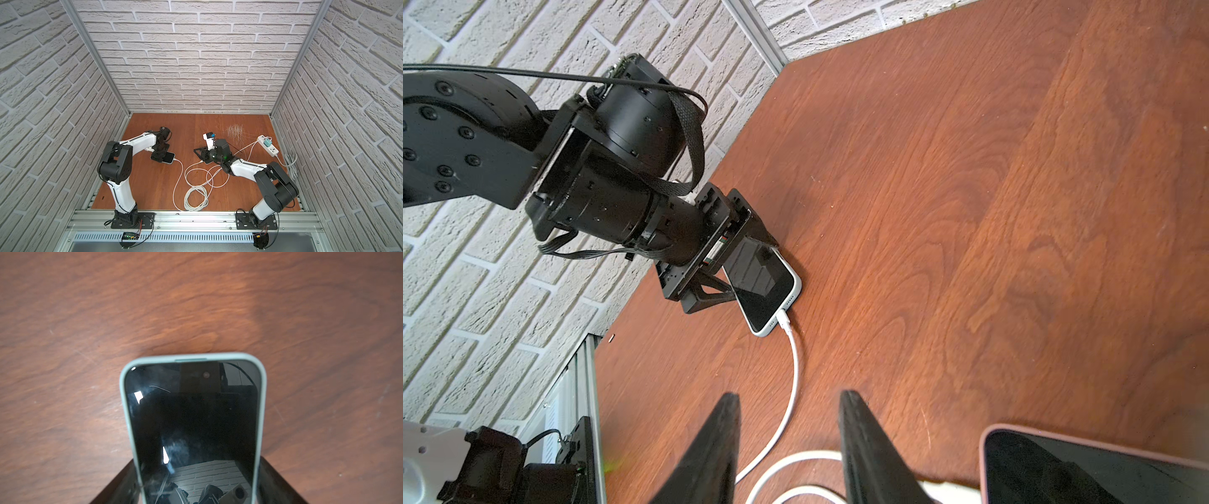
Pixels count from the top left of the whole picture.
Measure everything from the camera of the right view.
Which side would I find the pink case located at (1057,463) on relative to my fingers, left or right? Right, as far as I can tell.
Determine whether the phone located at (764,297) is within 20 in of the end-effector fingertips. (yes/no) Yes.
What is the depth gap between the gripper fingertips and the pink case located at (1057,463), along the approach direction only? It's 1.8 cm.
